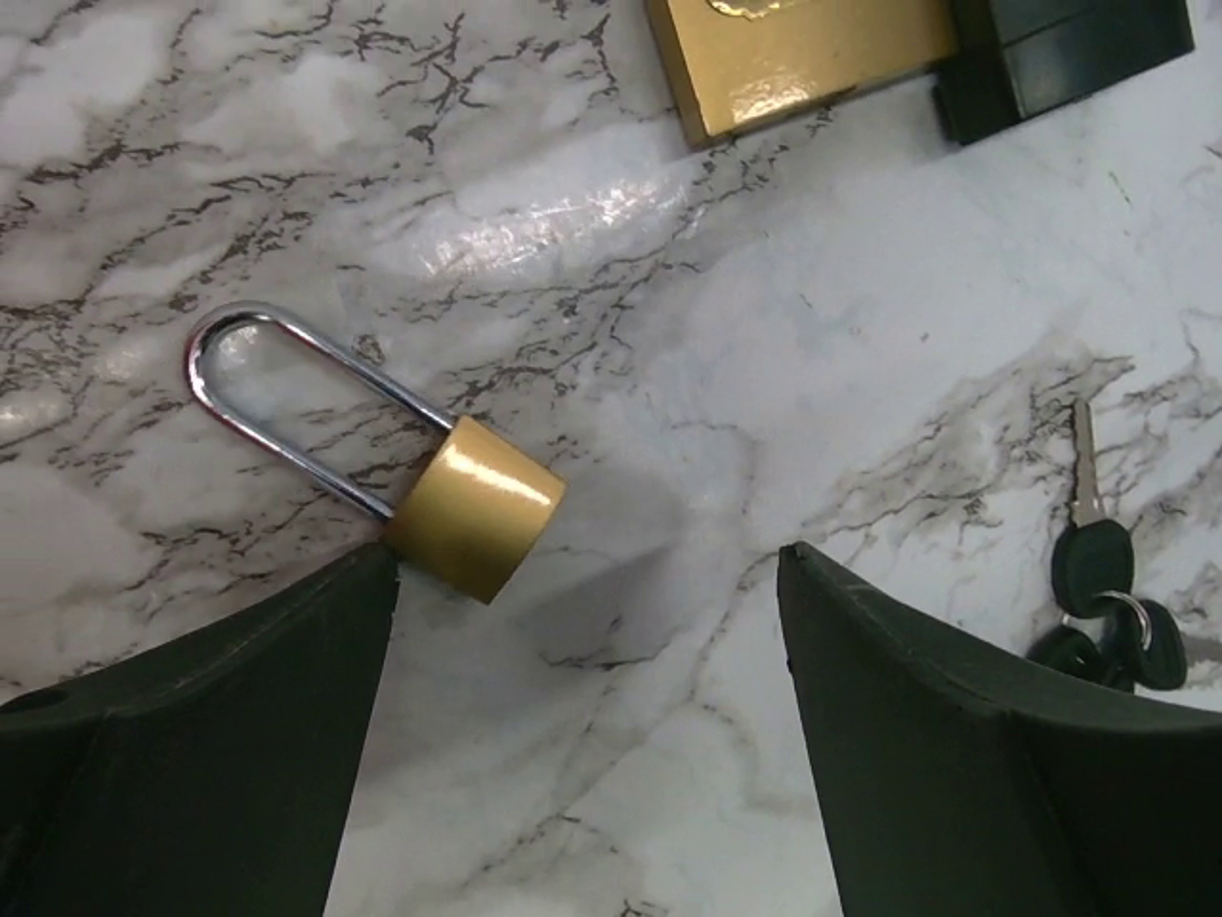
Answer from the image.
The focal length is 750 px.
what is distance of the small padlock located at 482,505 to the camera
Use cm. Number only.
14.2
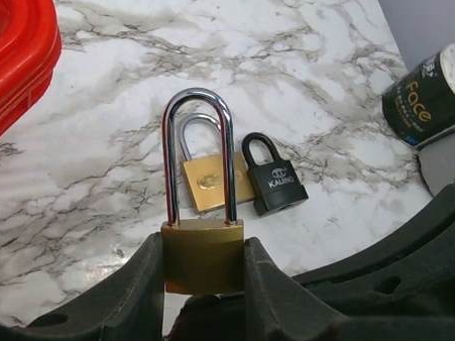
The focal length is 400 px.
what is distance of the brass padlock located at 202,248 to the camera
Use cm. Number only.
13.9
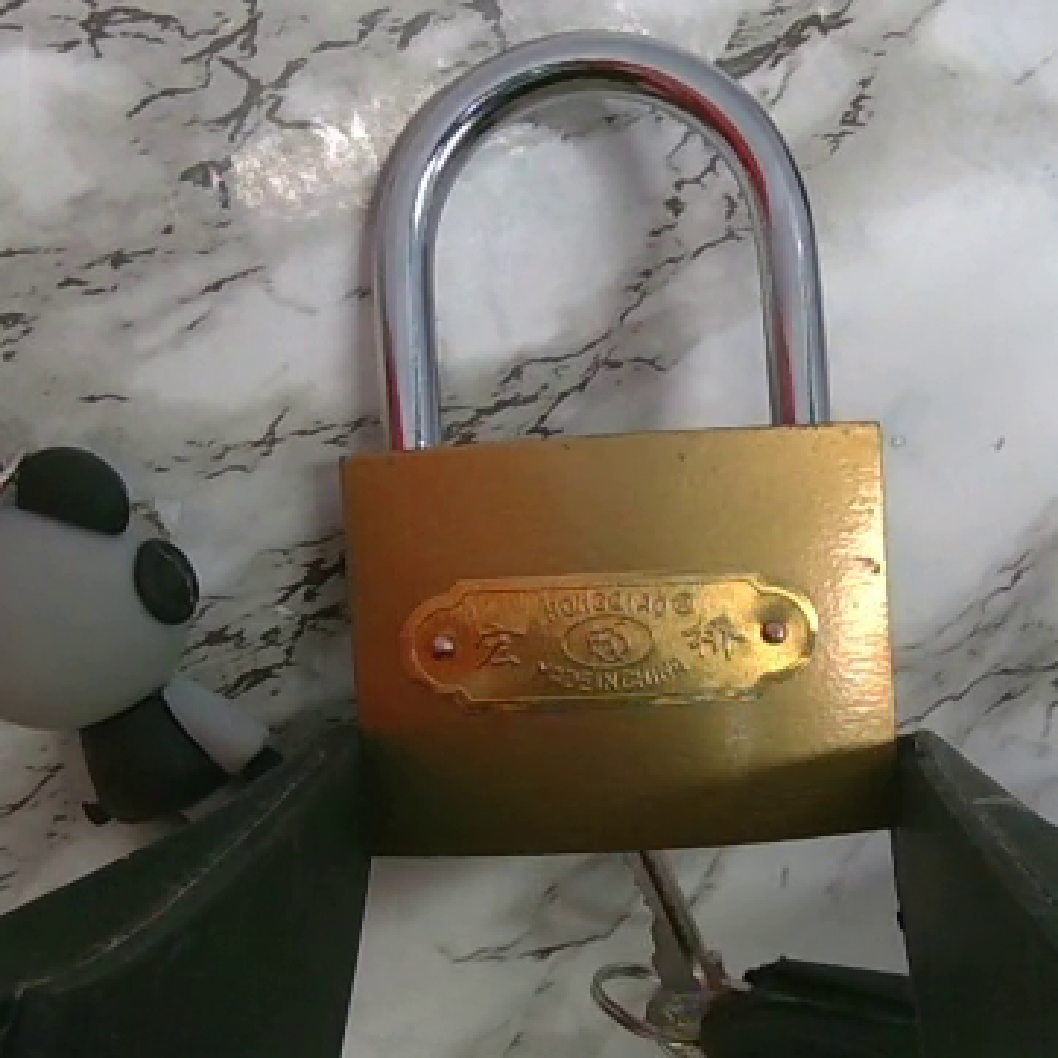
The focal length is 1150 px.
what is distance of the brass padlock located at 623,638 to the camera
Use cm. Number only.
13.5
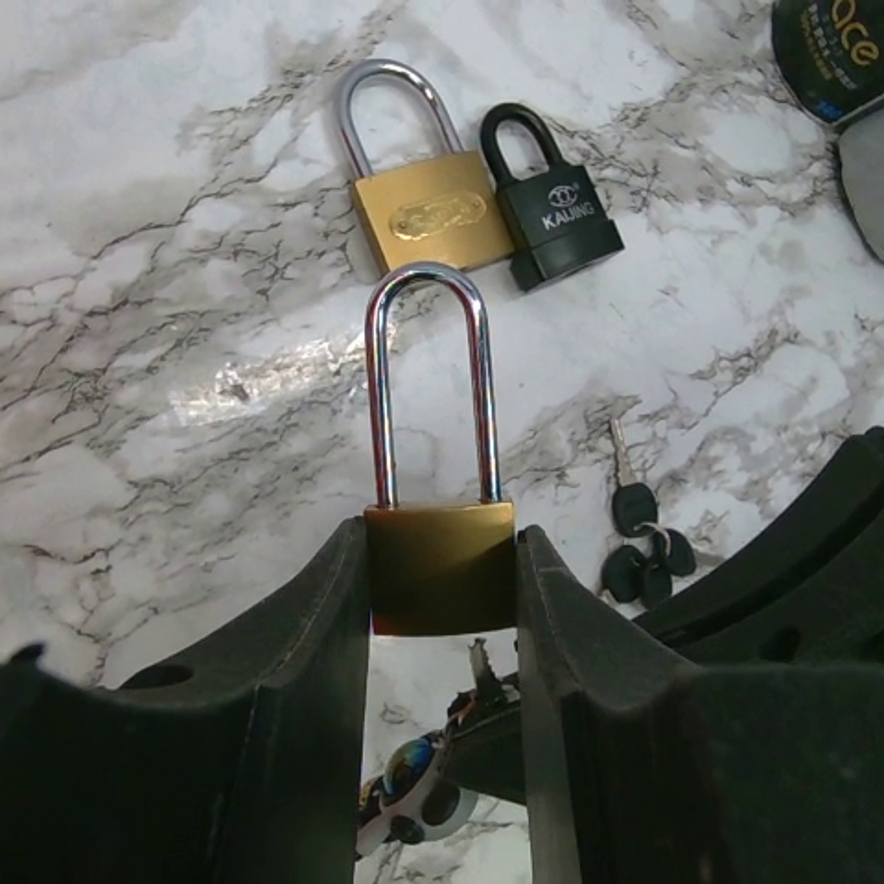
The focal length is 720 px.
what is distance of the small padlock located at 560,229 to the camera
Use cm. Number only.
34.0
